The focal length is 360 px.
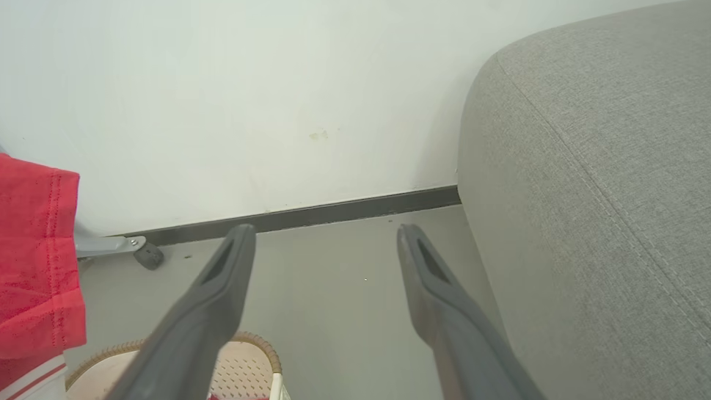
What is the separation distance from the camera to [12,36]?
1.745 ft

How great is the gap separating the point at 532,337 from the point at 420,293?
28.4 centimetres

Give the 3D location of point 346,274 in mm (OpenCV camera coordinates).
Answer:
(-16, 136, 651)

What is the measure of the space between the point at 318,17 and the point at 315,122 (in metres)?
0.159

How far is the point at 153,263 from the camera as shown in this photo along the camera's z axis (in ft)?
2.448

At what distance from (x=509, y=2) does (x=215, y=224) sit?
0.655m

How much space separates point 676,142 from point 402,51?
382mm

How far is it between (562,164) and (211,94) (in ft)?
1.703

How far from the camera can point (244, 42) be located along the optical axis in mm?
539

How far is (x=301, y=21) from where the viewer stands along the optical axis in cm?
52.1

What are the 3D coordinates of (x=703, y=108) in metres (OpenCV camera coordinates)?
(0.234, -0.061, 0.245)

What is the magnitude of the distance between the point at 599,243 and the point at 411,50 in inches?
15.85

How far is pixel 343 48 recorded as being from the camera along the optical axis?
1.778 feet

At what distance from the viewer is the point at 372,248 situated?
2.259 feet

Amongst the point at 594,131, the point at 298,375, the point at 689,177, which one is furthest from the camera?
the point at 298,375

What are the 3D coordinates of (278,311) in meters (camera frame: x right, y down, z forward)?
(-0.135, 0.195, 0.613)

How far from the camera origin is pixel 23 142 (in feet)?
2.128

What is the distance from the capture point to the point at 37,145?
65.2cm

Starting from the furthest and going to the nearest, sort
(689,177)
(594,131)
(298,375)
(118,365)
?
(298,375) → (118,365) → (594,131) → (689,177)

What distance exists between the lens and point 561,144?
29.1 cm

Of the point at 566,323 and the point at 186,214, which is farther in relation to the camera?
the point at 186,214

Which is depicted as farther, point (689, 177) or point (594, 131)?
point (594, 131)

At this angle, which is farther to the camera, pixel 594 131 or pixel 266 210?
pixel 266 210
